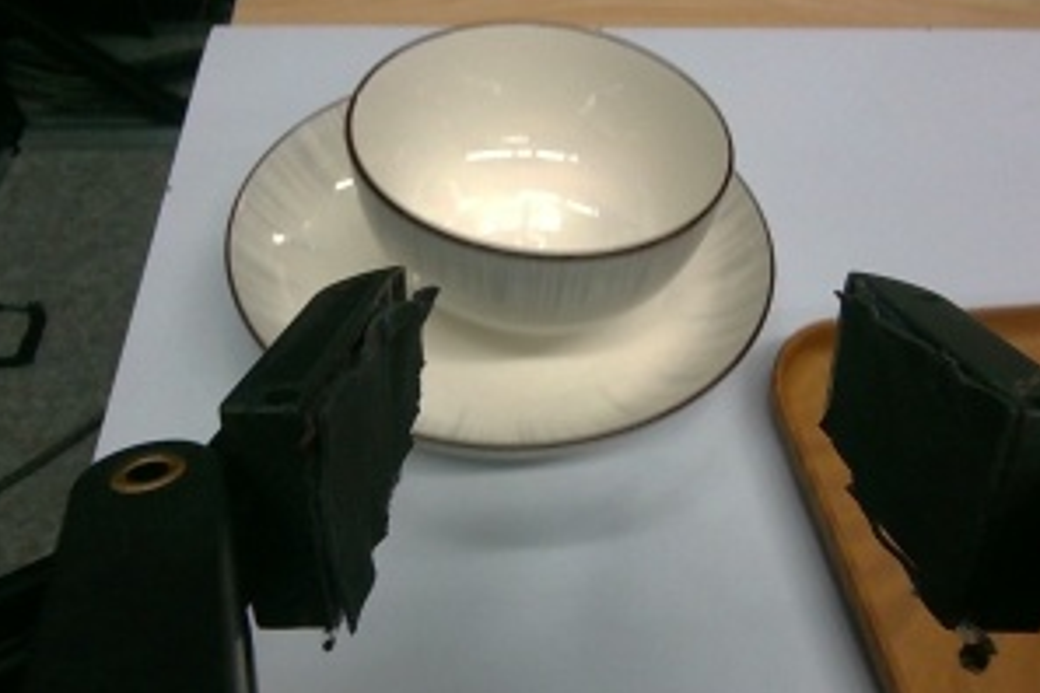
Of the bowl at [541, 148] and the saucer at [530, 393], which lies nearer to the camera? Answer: the saucer
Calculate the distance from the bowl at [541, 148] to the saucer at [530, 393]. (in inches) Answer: 3.8 inches
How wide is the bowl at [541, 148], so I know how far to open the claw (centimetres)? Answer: 11.0 centimetres
